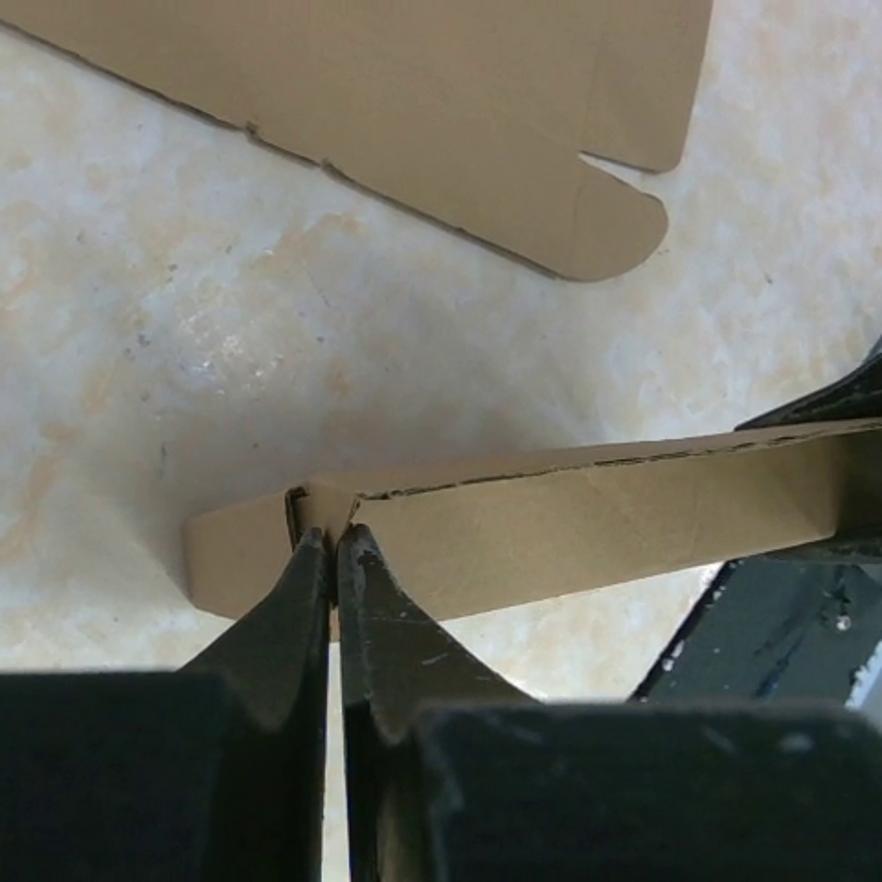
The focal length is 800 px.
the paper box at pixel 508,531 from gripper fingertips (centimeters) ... 4
